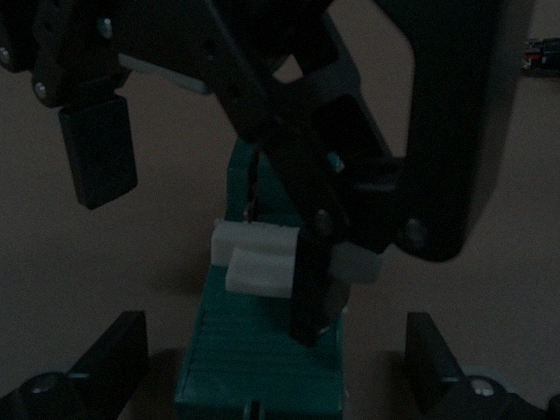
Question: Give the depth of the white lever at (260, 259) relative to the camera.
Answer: 12.3 centimeters

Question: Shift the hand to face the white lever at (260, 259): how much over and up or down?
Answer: Left 0.2 centimeters, up 4.2 centimeters

